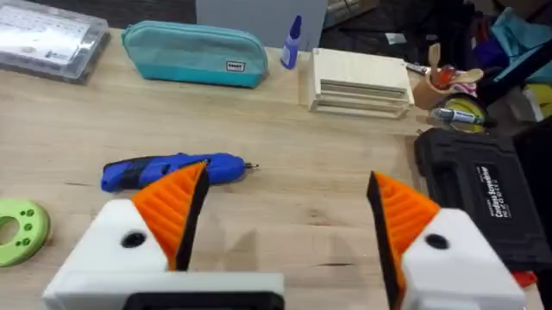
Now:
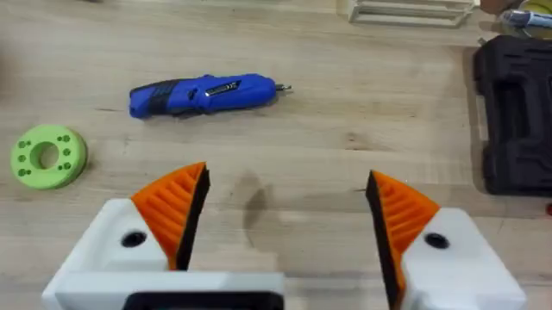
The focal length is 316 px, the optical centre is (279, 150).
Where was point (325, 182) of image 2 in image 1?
[290, 257]
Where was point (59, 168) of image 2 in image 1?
[17, 244]
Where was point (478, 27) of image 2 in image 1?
[415, 120]
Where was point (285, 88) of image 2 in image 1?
[253, 166]
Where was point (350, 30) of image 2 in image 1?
[310, 118]
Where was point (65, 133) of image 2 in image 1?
[30, 208]
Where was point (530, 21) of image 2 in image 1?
[454, 117]
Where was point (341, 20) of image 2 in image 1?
[302, 109]
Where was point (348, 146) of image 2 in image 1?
[310, 222]
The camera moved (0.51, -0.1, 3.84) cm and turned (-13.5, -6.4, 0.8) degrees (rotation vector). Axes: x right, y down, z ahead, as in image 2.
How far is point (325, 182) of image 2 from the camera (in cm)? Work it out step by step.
Match in image 1: (290, 257)
Lens distortion: small
With the camera's turn undone = (290, 257) rotated by (13.5, 6.4, -0.8) degrees = (325, 179)
Parallax in y = 179 - 182 = -3 px, too small to triangulate
Depth by eye ≈ 46.1 cm
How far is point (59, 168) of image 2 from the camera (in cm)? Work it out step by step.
Match in image 1: (17, 244)
Lens distortion: small
With the camera's turn undone = (17, 244) rotated by (13.5, 6.4, -0.8) degrees = (81, 166)
Parallax in x = 81 - 59 = 22 px
Pixels from centre = 81 - 279 = -198 px
Depth = (focal length × move right - pixels from centre × move ahead) / parallax = (316 × 0.51 - (-198) × 3.84) / 22 = (161.16 - (-760.32)) / 22 = 921.48 / 22 = 41.9 cm
